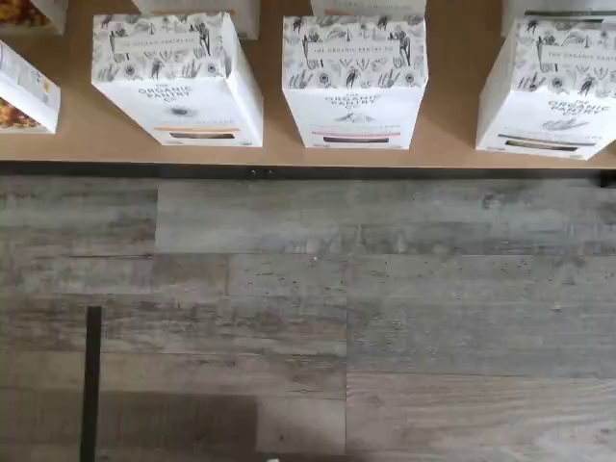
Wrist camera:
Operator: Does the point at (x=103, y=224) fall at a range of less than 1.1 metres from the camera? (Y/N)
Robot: Y
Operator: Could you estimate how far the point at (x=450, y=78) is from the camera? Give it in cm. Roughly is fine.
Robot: about 66 centimetres
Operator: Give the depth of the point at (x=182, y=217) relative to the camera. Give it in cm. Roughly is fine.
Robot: about 74 centimetres
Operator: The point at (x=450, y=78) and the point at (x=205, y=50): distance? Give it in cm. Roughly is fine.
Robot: about 30 centimetres
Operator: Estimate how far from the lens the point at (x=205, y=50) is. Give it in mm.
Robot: about 494 millimetres
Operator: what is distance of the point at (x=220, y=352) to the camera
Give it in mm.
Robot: about 714 millimetres
